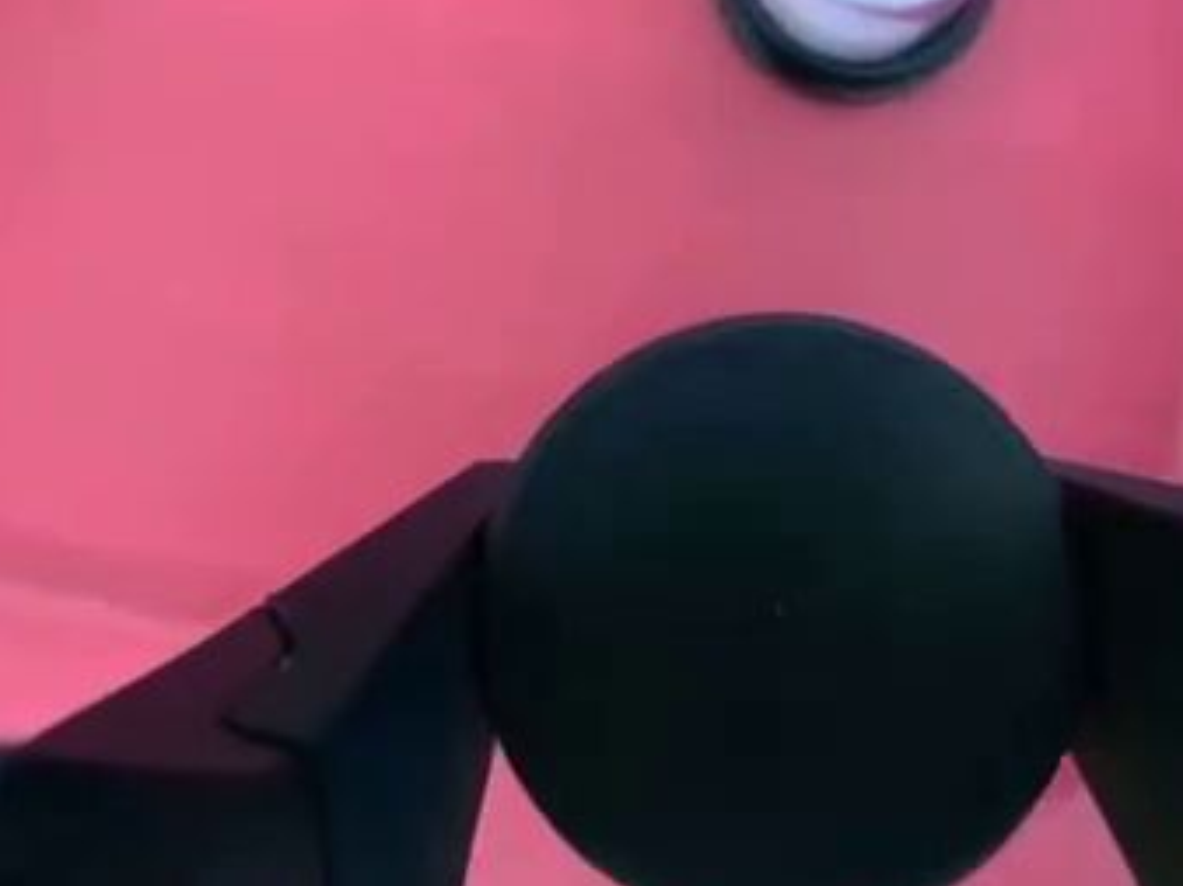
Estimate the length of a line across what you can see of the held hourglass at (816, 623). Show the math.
Actual size ≈ 4.4 cm
Edges: (484, 623), (1076, 623)
Apparent size = 1076 - 484 = 592 px
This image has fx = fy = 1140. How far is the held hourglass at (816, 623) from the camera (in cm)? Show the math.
Distance from the camera = focal length · actual size / apparent size = 1140 · 4.4 / 592 = 8.5 cm
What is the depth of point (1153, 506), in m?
0.082
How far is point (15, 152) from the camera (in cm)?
18.6
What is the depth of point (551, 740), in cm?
8.5
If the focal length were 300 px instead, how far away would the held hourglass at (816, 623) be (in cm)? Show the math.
Distance from the camera = focal length · actual size / apparent size = 300 · 4.4 / 592 = 2.2 cm
